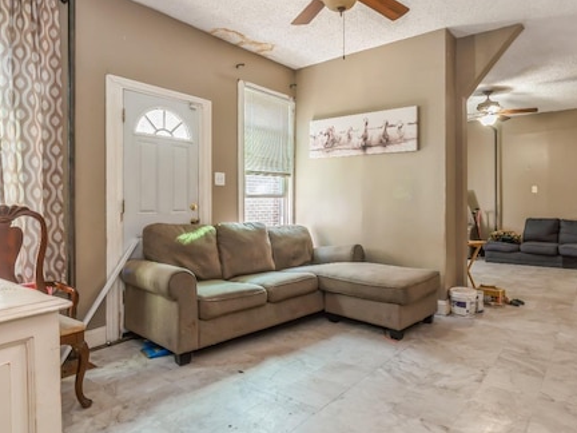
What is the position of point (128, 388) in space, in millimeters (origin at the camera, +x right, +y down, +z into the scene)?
(-976, 1052, 2531)

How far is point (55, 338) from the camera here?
1111 mm

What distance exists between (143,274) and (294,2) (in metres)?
2.56

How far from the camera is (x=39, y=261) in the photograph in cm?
245

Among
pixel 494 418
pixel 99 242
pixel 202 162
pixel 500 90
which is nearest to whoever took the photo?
pixel 494 418

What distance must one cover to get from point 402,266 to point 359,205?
85cm

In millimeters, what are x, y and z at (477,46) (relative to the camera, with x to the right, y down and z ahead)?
(1953, -1757, 3870)

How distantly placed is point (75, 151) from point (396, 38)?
10.6 feet

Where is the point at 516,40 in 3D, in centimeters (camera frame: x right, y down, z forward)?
(241, -186, 395)

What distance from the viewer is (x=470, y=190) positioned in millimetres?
8149

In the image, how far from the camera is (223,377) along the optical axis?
8.68 ft

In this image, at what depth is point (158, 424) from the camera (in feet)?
6.98

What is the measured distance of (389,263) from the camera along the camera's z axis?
14.0 feet

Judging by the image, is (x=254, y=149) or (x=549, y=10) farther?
(x=254, y=149)

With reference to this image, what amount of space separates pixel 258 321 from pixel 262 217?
186 cm

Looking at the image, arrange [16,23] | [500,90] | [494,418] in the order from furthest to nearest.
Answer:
1. [500,90]
2. [16,23]
3. [494,418]

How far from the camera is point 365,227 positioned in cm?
447

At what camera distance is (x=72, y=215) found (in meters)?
3.08

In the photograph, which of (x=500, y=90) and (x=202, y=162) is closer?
(x=202, y=162)

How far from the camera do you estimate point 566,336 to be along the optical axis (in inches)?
129

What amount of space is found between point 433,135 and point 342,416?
9.29 feet

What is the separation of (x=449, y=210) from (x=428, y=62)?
154cm

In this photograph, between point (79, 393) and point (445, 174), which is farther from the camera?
point (445, 174)
